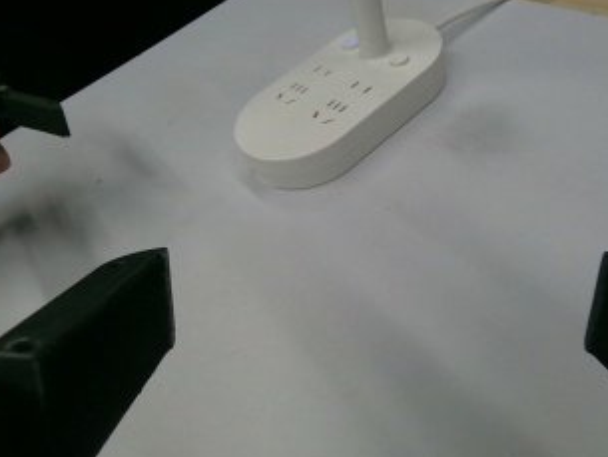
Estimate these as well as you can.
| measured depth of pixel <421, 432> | 18.9 cm. |
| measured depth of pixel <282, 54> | 43.8 cm. |
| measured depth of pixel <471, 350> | 20.3 cm. |
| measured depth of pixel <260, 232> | 29.6 cm. |
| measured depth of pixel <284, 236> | 28.7 cm. |
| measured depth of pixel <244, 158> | 31.9 cm. |
